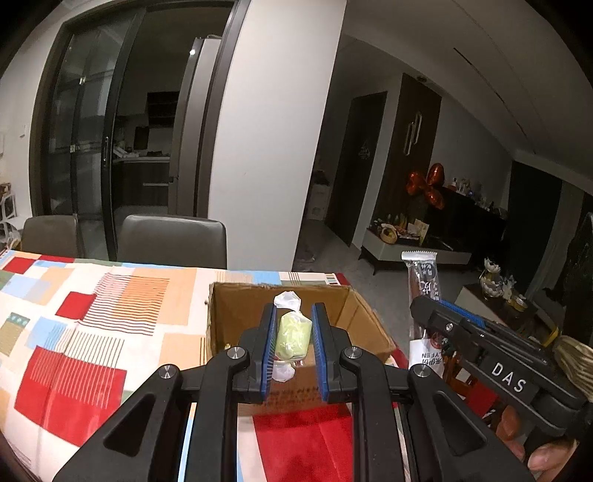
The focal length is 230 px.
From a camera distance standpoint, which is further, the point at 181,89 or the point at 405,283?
the point at 405,283

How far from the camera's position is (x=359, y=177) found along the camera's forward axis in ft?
9.132

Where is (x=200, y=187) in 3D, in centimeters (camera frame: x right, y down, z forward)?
(-54.3, -37.8, 121.5)

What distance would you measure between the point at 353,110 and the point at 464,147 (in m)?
1.755

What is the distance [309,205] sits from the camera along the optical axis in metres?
3.589

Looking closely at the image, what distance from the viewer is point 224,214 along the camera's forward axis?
1.327 metres

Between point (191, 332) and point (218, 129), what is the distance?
110.4cm

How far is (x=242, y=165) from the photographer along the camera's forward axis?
1.217 m

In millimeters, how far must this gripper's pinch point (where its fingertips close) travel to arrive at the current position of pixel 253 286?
212

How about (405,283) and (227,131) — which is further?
(405,283)

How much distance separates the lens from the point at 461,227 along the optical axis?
8.872 ft

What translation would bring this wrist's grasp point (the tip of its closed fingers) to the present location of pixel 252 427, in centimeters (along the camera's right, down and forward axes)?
(-6.0, 22.3, 12.8)

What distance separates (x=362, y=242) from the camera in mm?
2604

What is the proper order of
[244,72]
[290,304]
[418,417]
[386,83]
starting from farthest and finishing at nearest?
[386,83] > [244,72] > [290,304] > [418,417]

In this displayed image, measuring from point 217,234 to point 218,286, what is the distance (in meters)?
0.384

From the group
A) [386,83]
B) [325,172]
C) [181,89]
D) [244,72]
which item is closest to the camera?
[244,72]

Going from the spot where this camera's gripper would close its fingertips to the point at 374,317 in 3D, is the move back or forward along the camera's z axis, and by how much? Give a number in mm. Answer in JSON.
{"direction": "forward", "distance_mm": 185}

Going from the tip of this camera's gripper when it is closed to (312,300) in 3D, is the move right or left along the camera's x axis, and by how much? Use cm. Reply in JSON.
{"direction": "right", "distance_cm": 3.1}

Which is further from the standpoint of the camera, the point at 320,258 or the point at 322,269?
the point at 320,258

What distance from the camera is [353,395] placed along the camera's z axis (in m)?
0.065

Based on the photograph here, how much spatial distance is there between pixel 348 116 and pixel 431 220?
2.014 meters

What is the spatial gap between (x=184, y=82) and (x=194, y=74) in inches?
3.24

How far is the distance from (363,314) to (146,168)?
3.431 m

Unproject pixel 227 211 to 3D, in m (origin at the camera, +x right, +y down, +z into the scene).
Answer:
(-0.401, -0.246, 1.323)

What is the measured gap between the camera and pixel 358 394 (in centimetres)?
6.1

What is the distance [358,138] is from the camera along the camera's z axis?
109.87 inches

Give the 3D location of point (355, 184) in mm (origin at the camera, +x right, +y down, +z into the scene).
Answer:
(824, -904, 2892)
